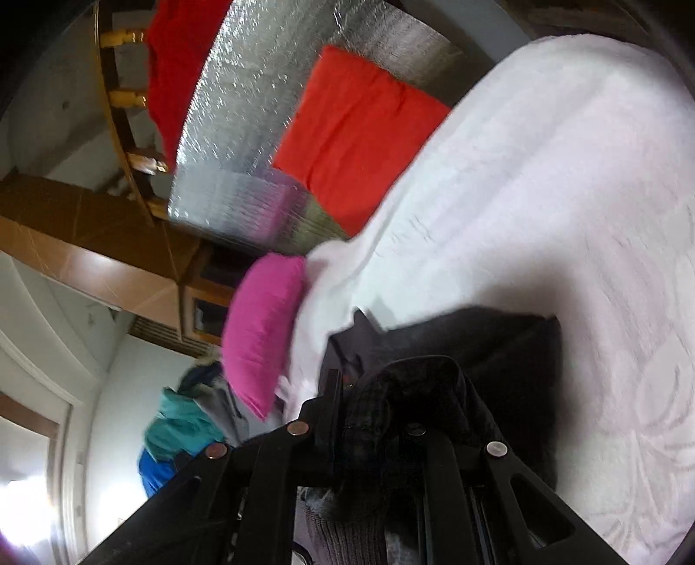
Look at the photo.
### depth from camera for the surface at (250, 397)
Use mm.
559 mm.

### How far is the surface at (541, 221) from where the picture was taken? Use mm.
179 mm.

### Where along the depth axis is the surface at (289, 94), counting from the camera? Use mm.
536 mm.

